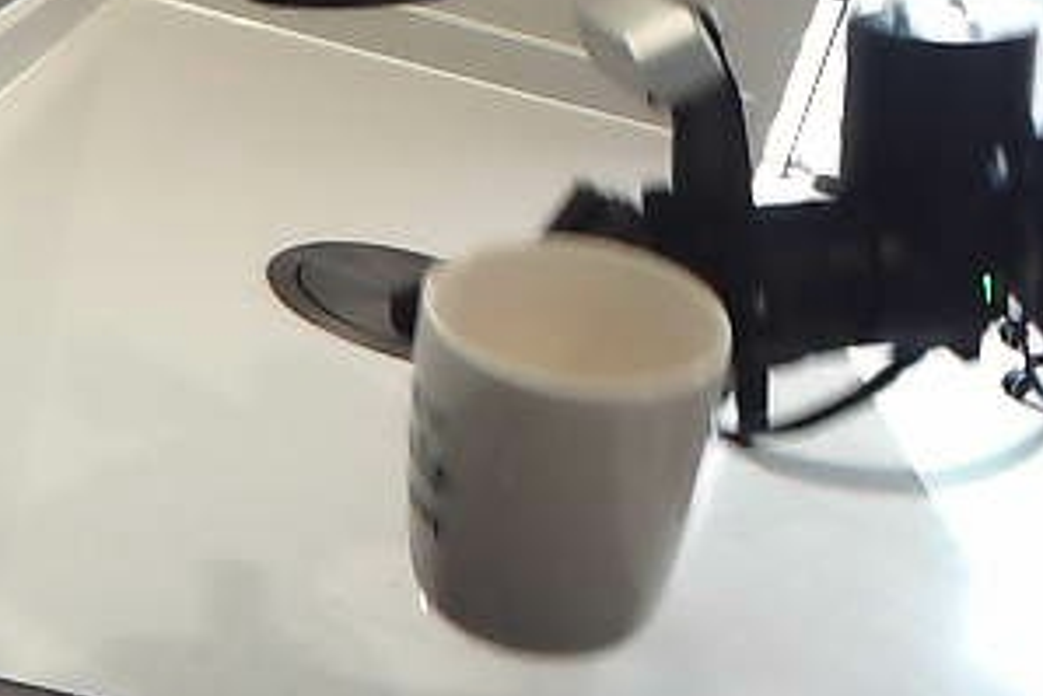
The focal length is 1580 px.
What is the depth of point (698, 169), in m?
0.519
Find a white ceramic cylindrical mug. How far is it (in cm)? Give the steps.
Position in the image: (516, 554)
Opposite edges: (521, 648), (590, 238)
Apparent size = sqrt((590 - 521)^2 + (648 - 238)^2) = 416 px
Real size ≈ 12.2 cm
Depth = focal length * real size / apparent size = 1580 * 12.2 / 416 = 46.3 cm
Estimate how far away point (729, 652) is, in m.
0.643
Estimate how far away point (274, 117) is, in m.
1.188
